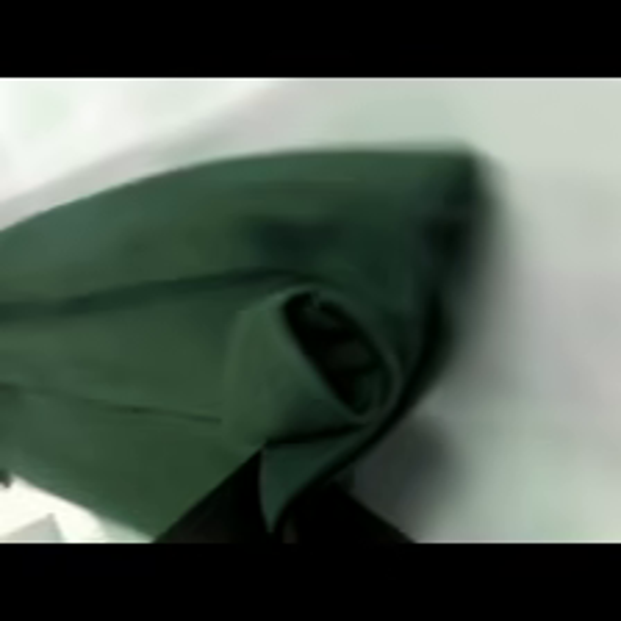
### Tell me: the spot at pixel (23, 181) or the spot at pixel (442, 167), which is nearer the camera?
Looks like the spot at pixel (442, 167).

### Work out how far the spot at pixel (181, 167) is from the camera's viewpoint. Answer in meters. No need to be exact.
0.22 m, roughly.

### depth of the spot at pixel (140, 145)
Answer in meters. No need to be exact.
That's 0.24 m.

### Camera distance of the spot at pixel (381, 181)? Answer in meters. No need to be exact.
It's 0.17 m away.

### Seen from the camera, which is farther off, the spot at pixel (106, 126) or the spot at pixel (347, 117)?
Probably the spot at pixel (106, 126).

